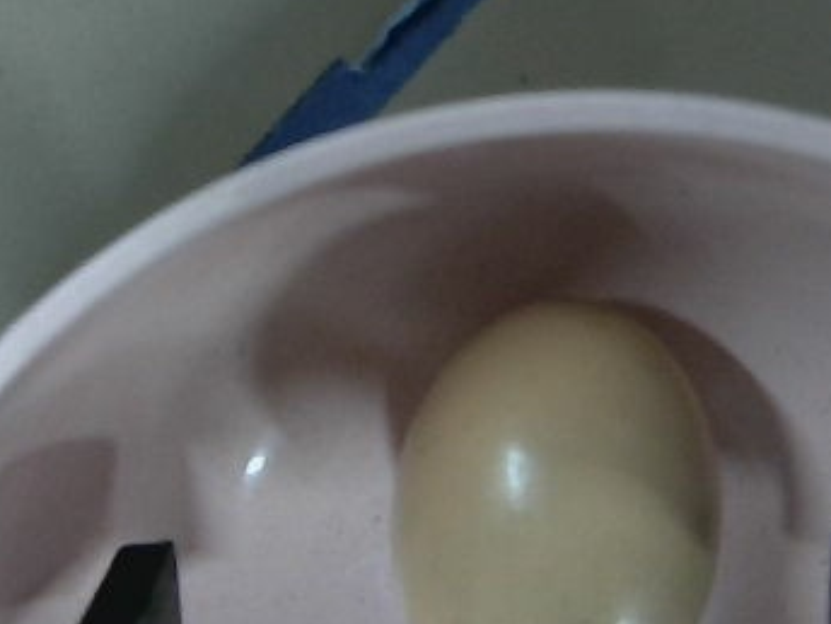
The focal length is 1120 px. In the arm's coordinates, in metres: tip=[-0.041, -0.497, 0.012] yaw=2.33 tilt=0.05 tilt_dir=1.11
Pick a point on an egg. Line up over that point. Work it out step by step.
Egg: at (556, 468)
Spot straight below the gripper: (496, 572)
Gap right in the picture ≈ 0.005 m
Gap up in the picture ≈ 0.024 m
Picture right, in the arm's axes = (cos(yaw), sin(yaw)) = (cos(2.33), sin(2.33)) = (-0.688, 0.725)
Picture up, in the arm's axes = (-sin(yaw), cos(yaw)) = (-0.725, -0.688)
Move = gap right × picture right + gap up × picture up = 0.005 × (-0.688, 0.725) + 0.024 × (-0.725, -0.688) = (-0.021, -0.013) m
Target = tip + move = (-0.041, -0.497) + (-0.021, -0.013) = (-0.062, -0.510) m
Distance to move = √((-0.021)² + (-0.013)²) = 0.025 m
Lined up already (within 0.02 m)? 0.025 ≥ 0.02, so no
